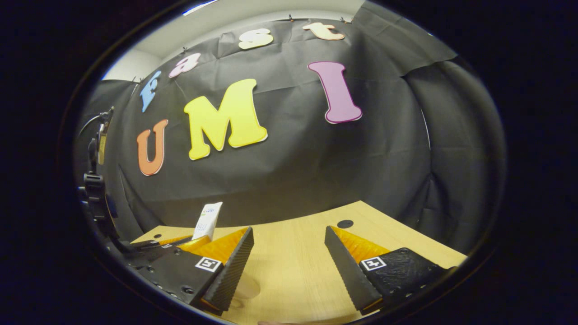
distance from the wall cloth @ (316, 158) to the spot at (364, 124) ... 24 cm
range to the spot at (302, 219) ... 52 cm
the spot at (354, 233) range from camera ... 34 cm
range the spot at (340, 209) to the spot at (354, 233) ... 19 cm
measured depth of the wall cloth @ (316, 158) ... 50 cm
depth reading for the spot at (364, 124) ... 47 cm
